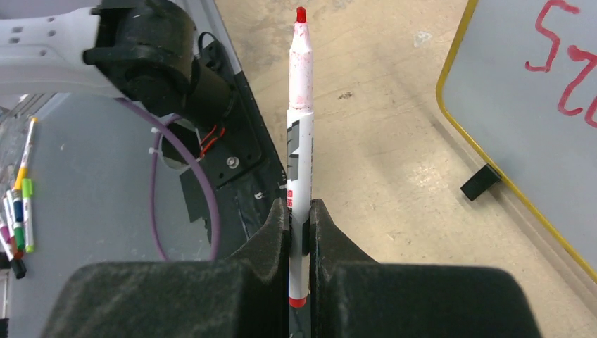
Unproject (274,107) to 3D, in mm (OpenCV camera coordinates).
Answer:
(-34, -74, 346)

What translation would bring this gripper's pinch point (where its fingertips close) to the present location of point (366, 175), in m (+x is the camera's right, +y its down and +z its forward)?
(0.058, -0.024, 0.129)

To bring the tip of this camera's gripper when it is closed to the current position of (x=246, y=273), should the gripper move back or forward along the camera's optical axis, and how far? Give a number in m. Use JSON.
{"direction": "back", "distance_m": 0.114}

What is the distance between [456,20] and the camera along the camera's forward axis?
0.276 metres

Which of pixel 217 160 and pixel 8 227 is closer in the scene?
pixel 217 160

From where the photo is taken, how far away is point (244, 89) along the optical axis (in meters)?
0.369

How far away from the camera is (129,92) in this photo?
0.878 ft

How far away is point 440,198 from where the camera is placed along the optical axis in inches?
9.65

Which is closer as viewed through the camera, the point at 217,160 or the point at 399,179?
the point at 399,179

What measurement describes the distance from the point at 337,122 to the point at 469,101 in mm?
125

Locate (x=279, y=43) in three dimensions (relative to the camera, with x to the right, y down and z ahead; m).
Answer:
(-0.030, -0.157, 0.368)

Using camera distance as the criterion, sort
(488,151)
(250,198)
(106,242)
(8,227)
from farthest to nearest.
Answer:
(8,227)
(106,242)
(250,198)
(488,151)

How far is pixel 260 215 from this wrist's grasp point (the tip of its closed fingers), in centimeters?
17.3

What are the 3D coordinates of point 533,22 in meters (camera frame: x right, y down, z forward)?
(0.111, -0.073, 0.146)

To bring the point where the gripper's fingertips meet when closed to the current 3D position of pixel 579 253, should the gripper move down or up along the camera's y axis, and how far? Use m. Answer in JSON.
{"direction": "down", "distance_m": 0.021}

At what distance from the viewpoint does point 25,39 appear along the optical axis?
0.799 feet

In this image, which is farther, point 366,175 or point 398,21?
point 398,21

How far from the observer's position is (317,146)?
1.010 feet

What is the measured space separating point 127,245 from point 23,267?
0.240 m

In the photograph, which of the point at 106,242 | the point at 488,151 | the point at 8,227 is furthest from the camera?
the point at 8,227

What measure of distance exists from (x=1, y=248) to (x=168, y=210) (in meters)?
0.377

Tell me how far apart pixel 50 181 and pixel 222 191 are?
384mm

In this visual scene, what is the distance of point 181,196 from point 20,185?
0.392 metres

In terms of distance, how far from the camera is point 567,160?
0.526ft

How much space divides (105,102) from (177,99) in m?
0.313

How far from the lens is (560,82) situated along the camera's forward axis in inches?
5.80

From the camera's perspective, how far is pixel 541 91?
6.21 inches
